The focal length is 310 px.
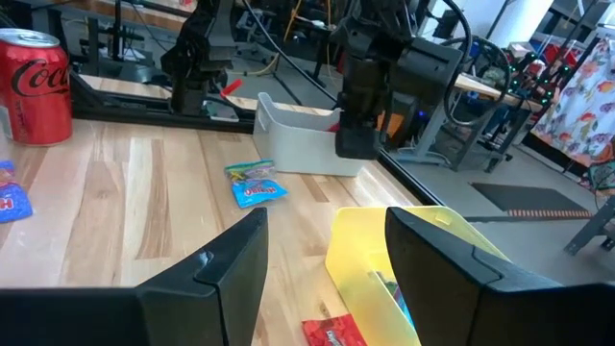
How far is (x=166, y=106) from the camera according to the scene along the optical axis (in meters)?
0.54

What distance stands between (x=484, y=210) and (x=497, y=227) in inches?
7.90

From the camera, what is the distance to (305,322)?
27.6 centimetres

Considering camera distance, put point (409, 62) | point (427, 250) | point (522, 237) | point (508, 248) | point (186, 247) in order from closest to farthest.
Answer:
point (427, 250) < point (186, 247) < point (409, 62) < point (508, 248) < point (522, 237)

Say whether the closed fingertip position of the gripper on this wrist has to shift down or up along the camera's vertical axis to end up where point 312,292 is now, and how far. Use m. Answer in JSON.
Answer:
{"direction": "down", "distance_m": 0.101}

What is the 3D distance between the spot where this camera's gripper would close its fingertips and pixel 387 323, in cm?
18.4

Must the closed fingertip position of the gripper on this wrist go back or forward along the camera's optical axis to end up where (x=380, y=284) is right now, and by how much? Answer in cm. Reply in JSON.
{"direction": "forward", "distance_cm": 14.9}

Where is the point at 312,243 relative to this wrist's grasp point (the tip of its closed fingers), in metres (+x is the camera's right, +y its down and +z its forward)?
(-0.004, 0.066, 0.263)

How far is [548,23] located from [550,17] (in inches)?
2.42

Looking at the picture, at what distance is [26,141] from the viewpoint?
365mm

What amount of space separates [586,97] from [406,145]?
91.41 inches

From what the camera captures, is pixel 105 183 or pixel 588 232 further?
pixel 588 232

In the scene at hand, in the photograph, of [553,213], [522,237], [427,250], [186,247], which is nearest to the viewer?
[427,250]

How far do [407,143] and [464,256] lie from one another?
3414 millimetres

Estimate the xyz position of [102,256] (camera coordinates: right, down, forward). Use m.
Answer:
(-0.182, 0.075, 0.276)

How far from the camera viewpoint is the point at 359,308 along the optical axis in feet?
0.94

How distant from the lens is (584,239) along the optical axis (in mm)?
2437

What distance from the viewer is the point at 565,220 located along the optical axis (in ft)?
9.46

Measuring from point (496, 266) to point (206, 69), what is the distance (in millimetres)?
496

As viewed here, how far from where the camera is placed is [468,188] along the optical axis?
112.74 inches

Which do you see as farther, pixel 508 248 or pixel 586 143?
pixel 586 143

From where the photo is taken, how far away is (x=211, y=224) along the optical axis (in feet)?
1.15

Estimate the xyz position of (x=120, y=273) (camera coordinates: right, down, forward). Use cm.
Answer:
(-16.0, 8.7, 26.8)

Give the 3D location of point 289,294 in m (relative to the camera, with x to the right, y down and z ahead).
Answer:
(-0.017, 0.118, 0.300)

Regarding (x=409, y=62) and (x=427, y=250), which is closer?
(x=427, y=250)

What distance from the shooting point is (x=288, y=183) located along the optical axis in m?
0.47

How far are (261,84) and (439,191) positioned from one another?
2.30 meters
